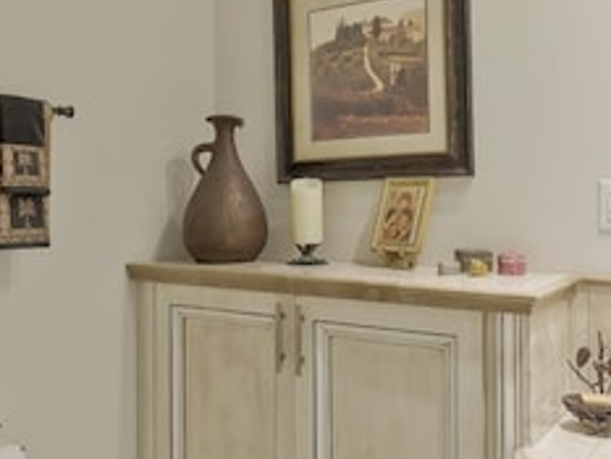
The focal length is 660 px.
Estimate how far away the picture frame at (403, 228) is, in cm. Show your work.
Edge pixels: (410, 178), (392, 267)
Actual size ≈ 25.8 cm
Size in pixels = √((410 - 392)² + (267 - 178)²) = 91 px
Distance from the camera = focal length × actual size / size in pixels = 660 × 25.8 / 91 = 187.1 cm
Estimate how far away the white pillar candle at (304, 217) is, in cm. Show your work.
Edge pixels: (306, 177), (307, 247)
Actual size ≈ 20.4 cm
Size in pixels = √((307 - 306)² + (247 - 177)²) = 70 px
Distance from the camera = focal length × actual size / size in pixels = 660 × 20.4 / 70 = 192.3 cm
